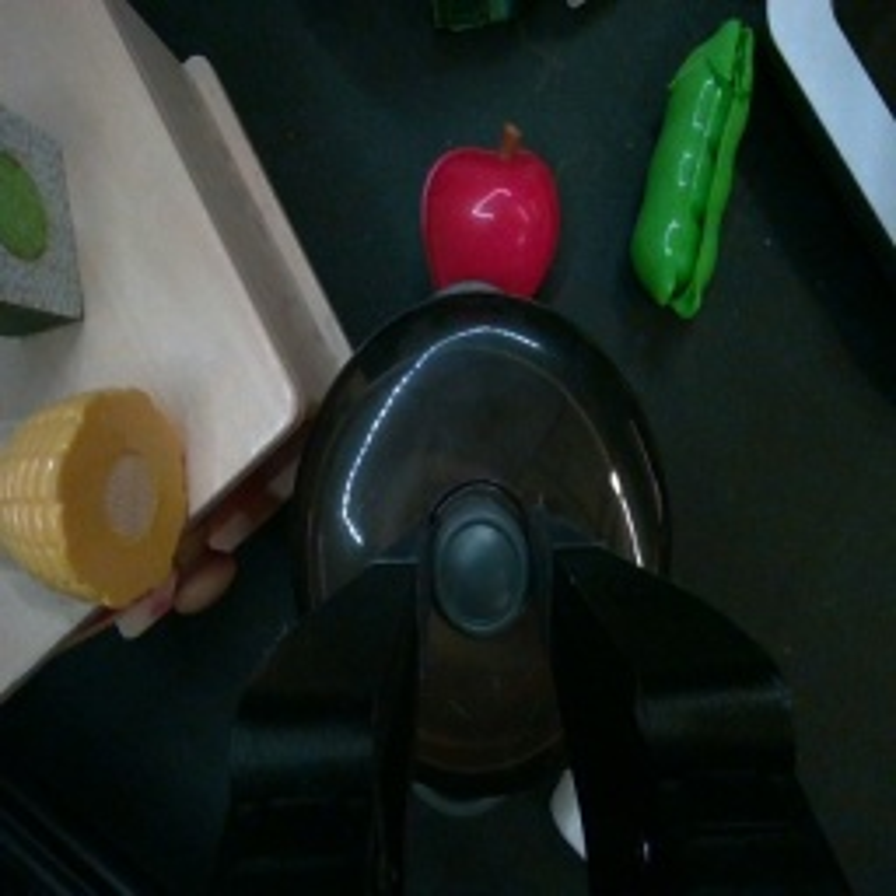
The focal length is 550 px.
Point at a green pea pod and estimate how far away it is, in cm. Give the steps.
Location: (694, 159)
Edge pixels: (653, 155), (732, 173)
Apparent size = √((732 - 653)² + (173 - 155)²) = 81 px
Real size ≈ 3.0 cm
Depth = focal length × real size / apparent size = 550 × 3.0 / 81 = 20.4 cm
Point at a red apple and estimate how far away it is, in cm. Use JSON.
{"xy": [495, 215], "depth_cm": 19.8}
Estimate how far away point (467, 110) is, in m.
0.242
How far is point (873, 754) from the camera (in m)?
0.246
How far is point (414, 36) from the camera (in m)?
0.243
